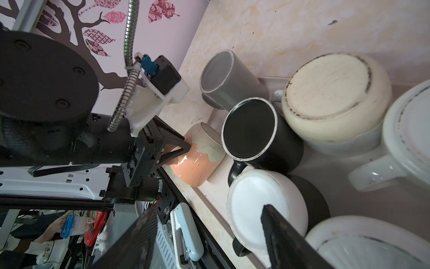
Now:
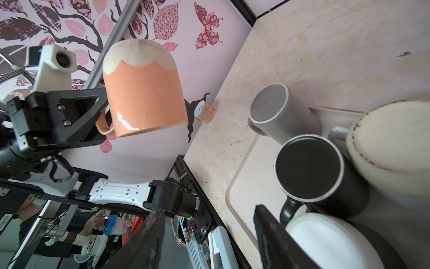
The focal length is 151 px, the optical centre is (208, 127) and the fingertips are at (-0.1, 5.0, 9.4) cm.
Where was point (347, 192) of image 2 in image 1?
[281, 146]
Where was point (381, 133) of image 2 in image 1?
[307, 88]
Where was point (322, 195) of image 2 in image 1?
[259, 151]
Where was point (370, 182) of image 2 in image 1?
[298, 134]
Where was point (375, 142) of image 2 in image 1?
[301, 97]
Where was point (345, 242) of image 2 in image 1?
[276, 191]
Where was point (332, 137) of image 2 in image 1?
[273, 100]
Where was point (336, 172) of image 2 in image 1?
[271, 128]
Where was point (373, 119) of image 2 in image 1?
[301, 75]
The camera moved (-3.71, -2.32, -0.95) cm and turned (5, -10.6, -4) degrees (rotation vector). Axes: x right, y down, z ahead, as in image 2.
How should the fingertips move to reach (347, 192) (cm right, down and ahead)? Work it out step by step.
Match in image 1: (281, 146)
Lens distortion: small
Corrected for the turn = (281, 146) rotated by (-5, 10.6, 4) degrees = (319, 170)
Parallax in x = 319 - 347 = -28 px
Pixels from centre = 319 - 208 = 111 px
Depth = (focal length · move right - pixels from centre · move ahead) / parallax = (151 · (-3.71) - 111 · (-0.95)) / (-28) = (-560.21 - (-105.45)) / (-28) = -454.76 / (-28) = 16.2 cm
Right of the camera ≈ 15.0 cm
Down from the camera ≈ 6.5 cm
Offset = (right, down, depth) - fingertips = (15.0, 6.5, 16.2) - (-0.1, 5.0, 9.4) = (15.1, 1.5, 6.8) cm
Between the fingers? no
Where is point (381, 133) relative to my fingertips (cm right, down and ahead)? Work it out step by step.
Match in image 1: (307, 88)
Lens distortion: small
Corrected for the turn = (307, 88) rotated by (-5, 10.6, 4) degrees = (353, 106)
Parallax in x = 353 - 381 = -28 px
Pixels from centre = 353 - 208 = 145 px
Depth = (focal length · move right - pixels from centre · move ahead) / parallax = (151 · (-3.71) - 145 · (-0.95)) / (-28) = (-560.21 - (-137.75)) / (-28) = -422.46 / (-28) = 15.1 cm
Right of the camera = (x - centre x) · depth / focal length = (381 - 208) · 15.1 / 151 = 17.3 cm
Down from the camera = (y - centre y) · depth / focal length = (133 - 127) · 15.1 / 151 = 0.6 cm
Offset = (right, down, depth) - fingertips = (17.3, 0.6, 15.1) - (-0.1, 5.0, 9.4) = (17.4, -4.4, 5.7) cm
Between the fingers? no
